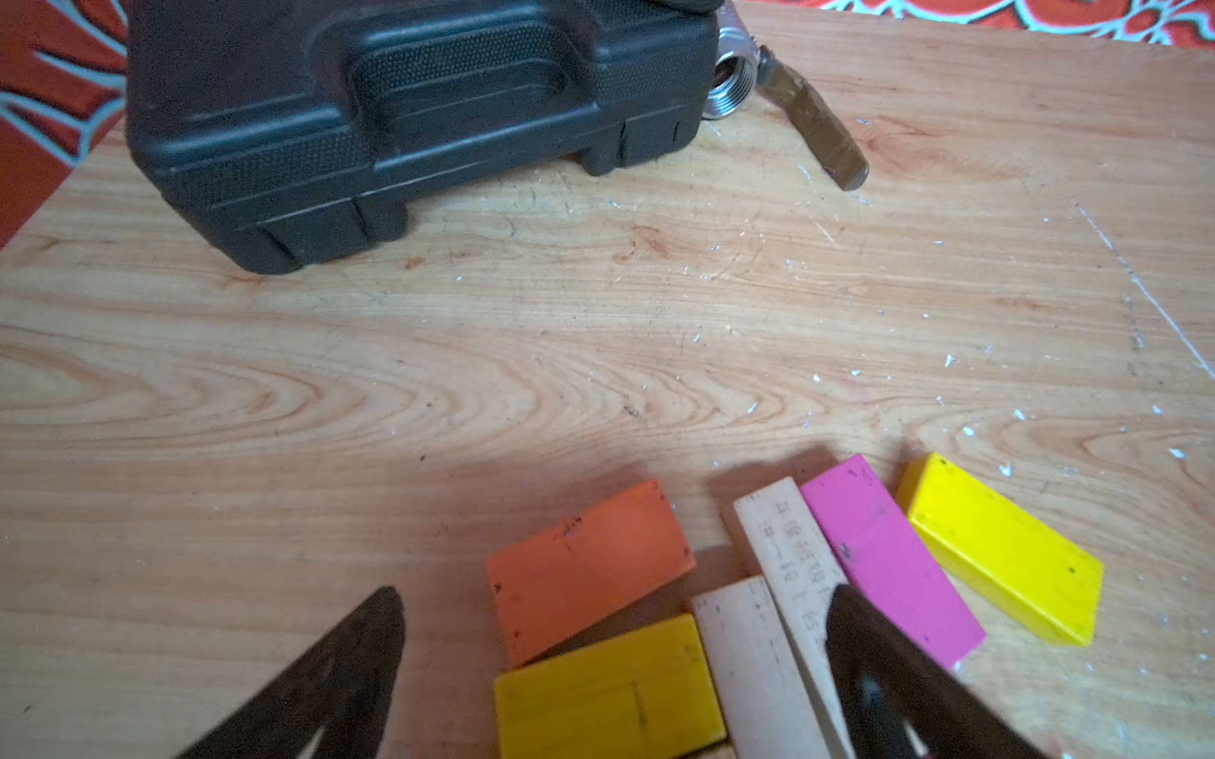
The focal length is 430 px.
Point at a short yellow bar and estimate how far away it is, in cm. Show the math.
Location: (1010, 557)
Opposite edges: (976, 589), (1028, 513)
Size in the image = √((1028 − 976)² + (589 − 513)²) = 92 px
True size ≈ 3.1 cm
Distance from the camera = focal length × true size / size in the image = 430 × 3.1 / 92 = 14.5 cm
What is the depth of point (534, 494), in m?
0.155
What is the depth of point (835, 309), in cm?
20.0
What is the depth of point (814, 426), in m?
0.173
